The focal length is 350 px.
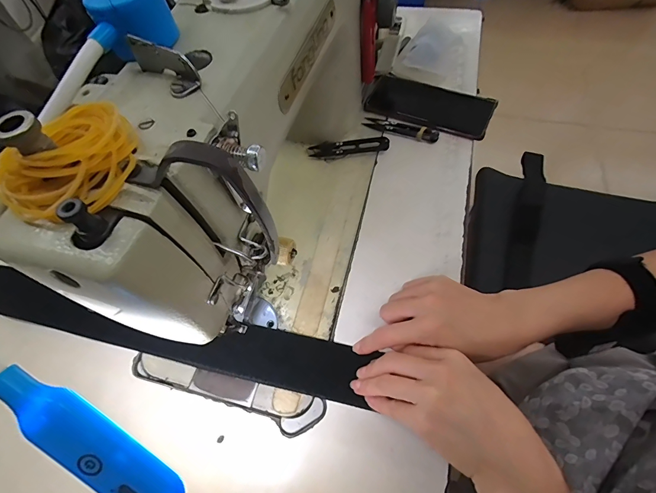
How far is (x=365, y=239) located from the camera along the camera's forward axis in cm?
38.6

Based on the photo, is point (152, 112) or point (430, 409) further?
point (430, 409)

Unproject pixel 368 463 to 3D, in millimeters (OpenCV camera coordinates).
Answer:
(33, 179, 286)

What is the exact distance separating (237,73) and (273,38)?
0.152 ft

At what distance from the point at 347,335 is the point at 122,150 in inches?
9.85

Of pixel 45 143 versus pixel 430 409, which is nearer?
pixel 45 143

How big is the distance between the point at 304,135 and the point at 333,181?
7.3 cm

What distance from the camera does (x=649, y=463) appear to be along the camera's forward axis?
33.0 cm

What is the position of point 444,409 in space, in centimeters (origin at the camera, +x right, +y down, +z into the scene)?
(7.7, 10.8, 23.1)

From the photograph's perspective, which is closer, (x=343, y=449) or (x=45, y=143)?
(x=45, y=143)

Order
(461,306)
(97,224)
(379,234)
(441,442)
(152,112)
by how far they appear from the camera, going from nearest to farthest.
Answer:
(97,224)
(152,112)
(441,442)
(461,306)
(379,234)

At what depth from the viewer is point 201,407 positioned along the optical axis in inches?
12.39

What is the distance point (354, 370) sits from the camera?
12.50 inches

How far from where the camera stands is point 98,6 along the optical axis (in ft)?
0.59

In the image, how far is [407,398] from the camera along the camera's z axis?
0.827 ft

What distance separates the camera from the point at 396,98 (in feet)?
1.74

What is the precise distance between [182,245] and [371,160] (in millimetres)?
323

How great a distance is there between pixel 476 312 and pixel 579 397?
0.23 meters

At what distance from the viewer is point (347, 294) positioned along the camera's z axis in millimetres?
358

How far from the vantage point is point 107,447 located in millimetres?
154

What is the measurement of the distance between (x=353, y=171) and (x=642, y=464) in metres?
0.42

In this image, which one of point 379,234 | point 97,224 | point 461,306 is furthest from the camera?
point 379,234

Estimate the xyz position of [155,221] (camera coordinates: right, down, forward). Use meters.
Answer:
(-0.076, -0.011, 0.152)
